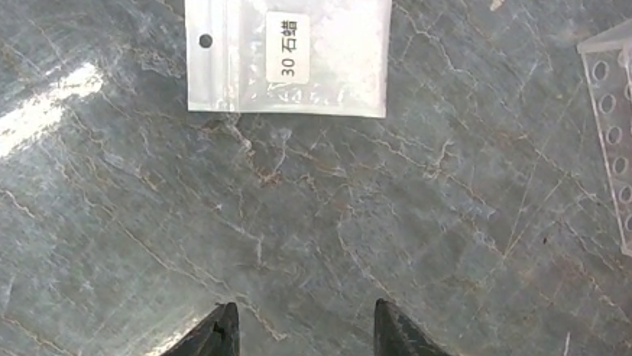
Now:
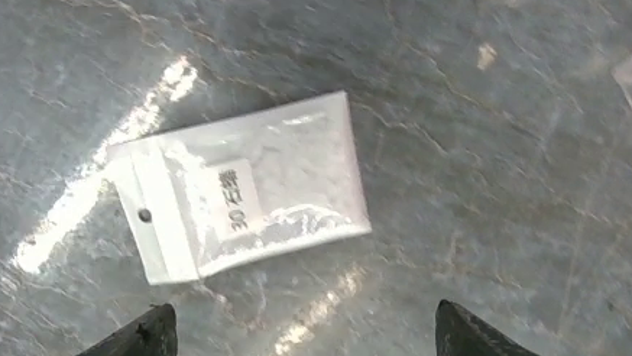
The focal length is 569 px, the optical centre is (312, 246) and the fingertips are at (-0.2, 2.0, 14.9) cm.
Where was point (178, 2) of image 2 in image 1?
out of view
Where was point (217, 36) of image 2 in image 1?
out of view
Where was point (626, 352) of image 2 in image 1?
[549, 285]
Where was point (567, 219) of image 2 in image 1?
[527, 154]
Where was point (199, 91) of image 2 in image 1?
out of view
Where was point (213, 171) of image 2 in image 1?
[278, 17]
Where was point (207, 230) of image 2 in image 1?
[257, 71]
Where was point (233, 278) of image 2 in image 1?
[263, 127]
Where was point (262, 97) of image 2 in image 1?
out of view
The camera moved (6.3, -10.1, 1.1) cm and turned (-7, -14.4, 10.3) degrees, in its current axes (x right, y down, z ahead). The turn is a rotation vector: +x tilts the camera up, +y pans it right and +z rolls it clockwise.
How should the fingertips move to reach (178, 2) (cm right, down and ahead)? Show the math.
Same point in image 1: out of view, so can't triangulate
Depth ≈ 20.7 cm
Right of the camera = (x − centre x) × depth ÷ focal length = (178 − 312) × 20.7 ÷ 569 = -4.9 cm
Down from the camera = (y − centre y) × depth ÷ focal length = (2 − 246) × 20.7 ÷ 569 = -8.9 cm
From the fingertips = (right, down, depth) − fingertips = (-4.9, -8.9, 20.7) − (-0.2, 2.0, 14.9) = (-4.7, -10.9, 5.8) cm
Is that point where the fingertips would close? no
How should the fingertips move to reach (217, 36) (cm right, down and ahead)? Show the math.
Same point in image 1: out of view, so can't triangulate
Depth ≈ 21.3 cm
Right of the camera = (x − centre x) × depth ÷ focal length = (217 − 312) × 21.3 ÷ 569 = -3.6 cm
Down from the camera = (y − centre y) × depth ÷ focal length = (36 − 246) × 21.3 ÷ 569 = -7.9 cm
From the fingertips = (right, down, depth) − fingertips = (-3.6, -7.9, 21.3) − (-0.2, 2.0, 14.9) = (-3.4, -9.9, 6.4) cm
Is that point where the fingertips would close? no
